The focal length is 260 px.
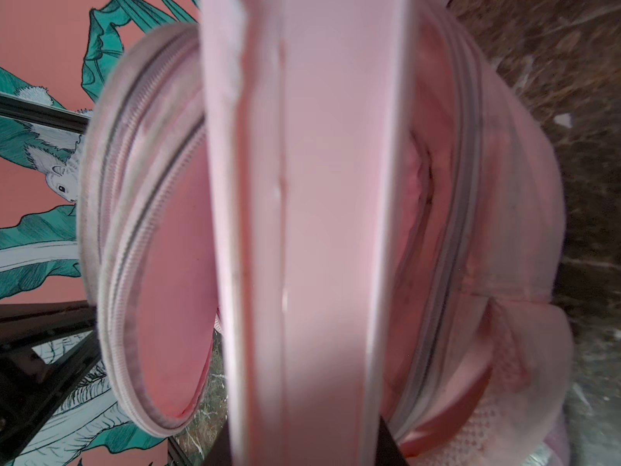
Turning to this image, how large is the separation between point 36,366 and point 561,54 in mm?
325

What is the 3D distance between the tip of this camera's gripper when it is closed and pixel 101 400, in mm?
745

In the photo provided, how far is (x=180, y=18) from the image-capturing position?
0.442 metres

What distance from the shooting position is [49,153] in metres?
0.598

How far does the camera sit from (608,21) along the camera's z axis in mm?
130

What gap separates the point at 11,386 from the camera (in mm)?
126

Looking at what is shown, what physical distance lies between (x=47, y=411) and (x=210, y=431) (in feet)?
0.412

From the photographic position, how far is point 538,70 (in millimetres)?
147

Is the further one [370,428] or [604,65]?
[604,65]

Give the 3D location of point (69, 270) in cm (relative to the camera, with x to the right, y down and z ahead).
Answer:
(-55.6, 8.2, 57.8)

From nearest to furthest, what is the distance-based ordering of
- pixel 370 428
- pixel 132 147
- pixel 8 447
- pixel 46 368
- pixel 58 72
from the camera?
pixel 370 428
pixel 132 147
pixel 8 447
pixel 46 368
pixel 58 72

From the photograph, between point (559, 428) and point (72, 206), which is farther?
point (72, 206)

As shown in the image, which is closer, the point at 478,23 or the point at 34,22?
the point at 478,23

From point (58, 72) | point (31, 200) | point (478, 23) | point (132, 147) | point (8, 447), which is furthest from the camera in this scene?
point (31, 200)

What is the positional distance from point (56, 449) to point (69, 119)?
0.693m

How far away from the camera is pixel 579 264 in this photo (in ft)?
0.425

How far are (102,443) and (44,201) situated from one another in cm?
53.1

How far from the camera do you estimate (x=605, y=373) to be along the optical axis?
121 mm

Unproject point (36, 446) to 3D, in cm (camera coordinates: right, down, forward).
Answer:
(-55.8, 40.5, 49.4)

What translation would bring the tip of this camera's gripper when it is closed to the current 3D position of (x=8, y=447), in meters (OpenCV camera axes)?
(-0.143, 0.044, 0.025)

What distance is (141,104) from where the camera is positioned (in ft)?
0.299

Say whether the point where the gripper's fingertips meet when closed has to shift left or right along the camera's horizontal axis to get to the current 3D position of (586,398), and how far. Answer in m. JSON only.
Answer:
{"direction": "right", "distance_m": 0.133}

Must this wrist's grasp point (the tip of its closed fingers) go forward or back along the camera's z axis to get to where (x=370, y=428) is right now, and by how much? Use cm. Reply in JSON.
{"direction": "back", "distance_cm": 2.5}

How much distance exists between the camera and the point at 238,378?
0.061 metres

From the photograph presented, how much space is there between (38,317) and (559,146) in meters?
0.279

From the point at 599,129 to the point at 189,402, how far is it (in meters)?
0.246

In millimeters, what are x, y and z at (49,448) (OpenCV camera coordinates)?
(-542, 417, 505)
